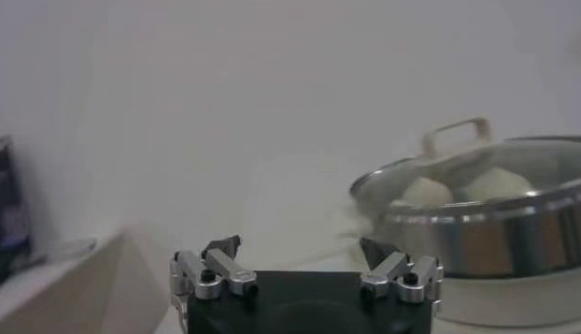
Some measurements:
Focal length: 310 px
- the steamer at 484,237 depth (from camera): 27.9 cm
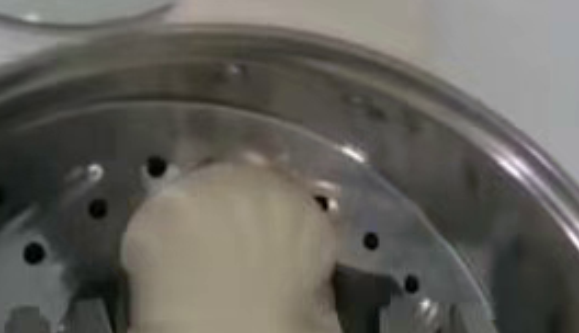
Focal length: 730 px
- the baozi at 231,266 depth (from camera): 23.3 cm
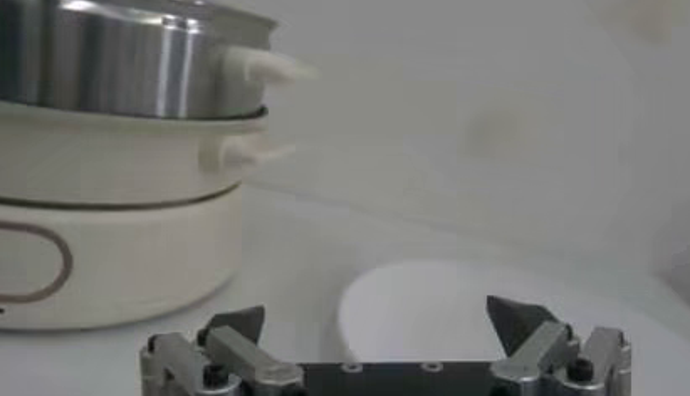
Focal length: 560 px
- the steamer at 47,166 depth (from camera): 32.5 cm
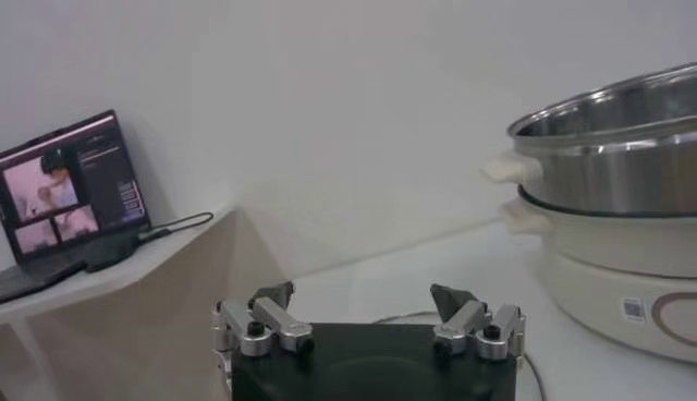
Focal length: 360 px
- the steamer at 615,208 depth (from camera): 29.9 cm
